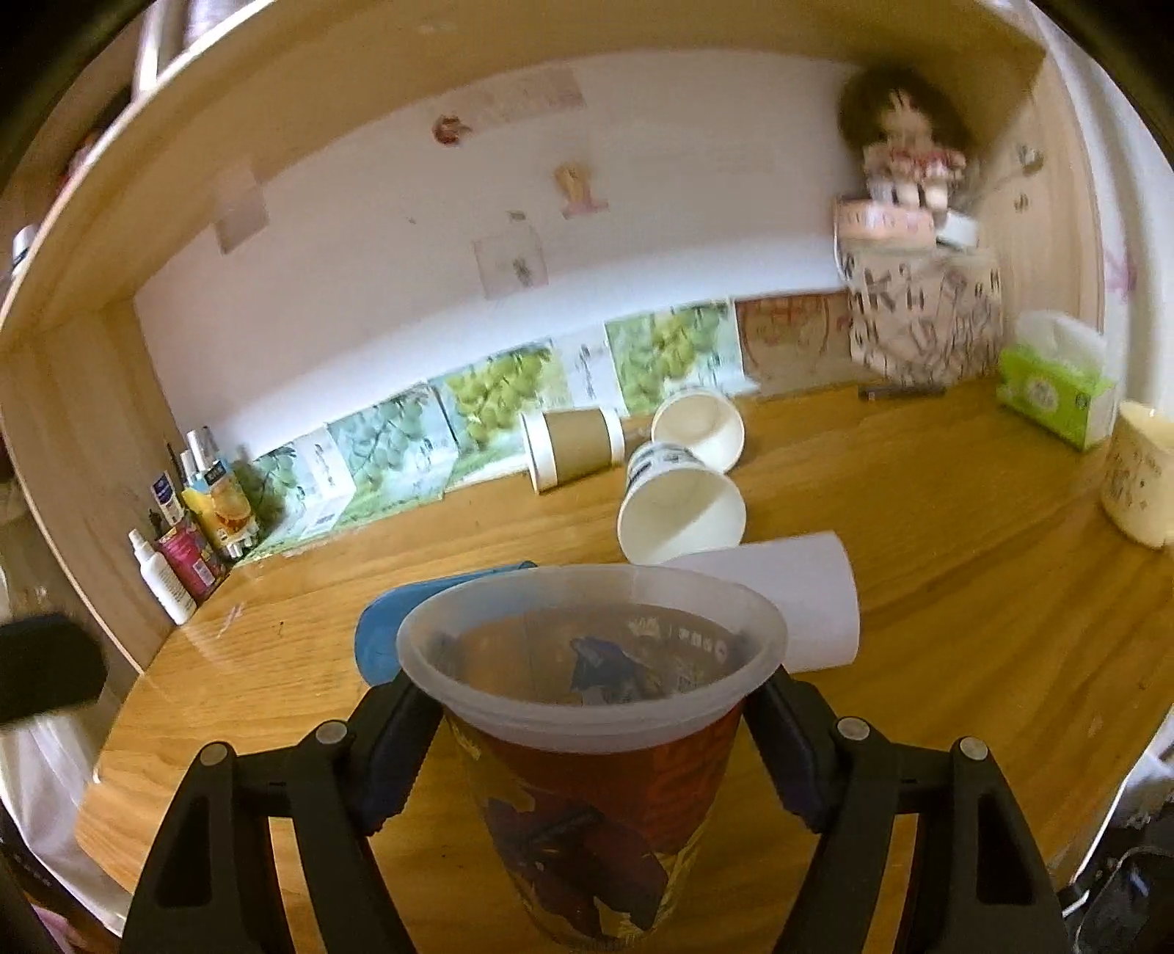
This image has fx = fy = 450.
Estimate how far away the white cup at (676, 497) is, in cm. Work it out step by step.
Real size ≈ 6.5 cm
Endpoints: (619, 511), (735, 484)
Apparent size = √((735 - 619)² + (511 - 484)²) = 119 px
Depth = focal length × real size / apparent size = 450 × 6.5 / 119 = 24.6 cm
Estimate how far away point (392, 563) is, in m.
0.36
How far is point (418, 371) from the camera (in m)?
0.48
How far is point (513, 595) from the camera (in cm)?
11.9
